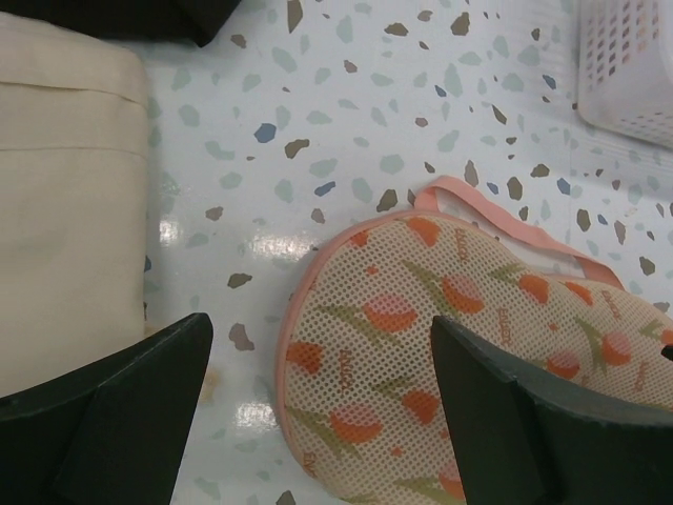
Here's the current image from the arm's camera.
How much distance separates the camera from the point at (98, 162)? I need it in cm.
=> About 20.6 cm
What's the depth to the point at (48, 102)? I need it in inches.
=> About 7.9 in
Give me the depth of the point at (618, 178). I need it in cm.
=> About 35.6 cm
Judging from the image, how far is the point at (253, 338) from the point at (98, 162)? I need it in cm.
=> About 13.0 cm
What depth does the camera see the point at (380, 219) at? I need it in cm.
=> About 24.8 cm
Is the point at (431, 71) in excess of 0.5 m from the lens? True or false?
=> False
